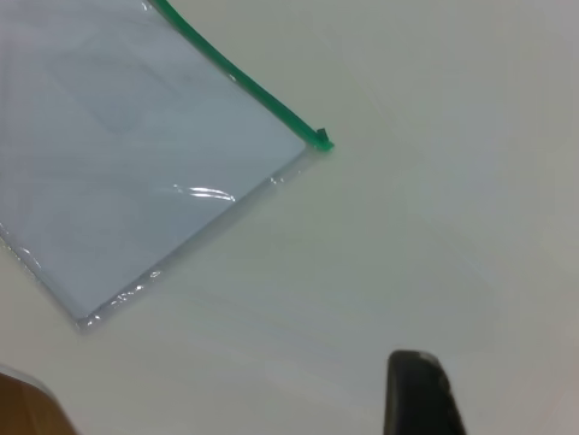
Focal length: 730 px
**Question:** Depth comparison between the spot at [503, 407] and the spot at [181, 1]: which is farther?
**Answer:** spot at [181, 1]

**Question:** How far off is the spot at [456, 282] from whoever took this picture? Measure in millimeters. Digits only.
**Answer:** 494

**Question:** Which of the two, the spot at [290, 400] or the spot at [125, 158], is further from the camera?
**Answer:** spot at [125, 158]

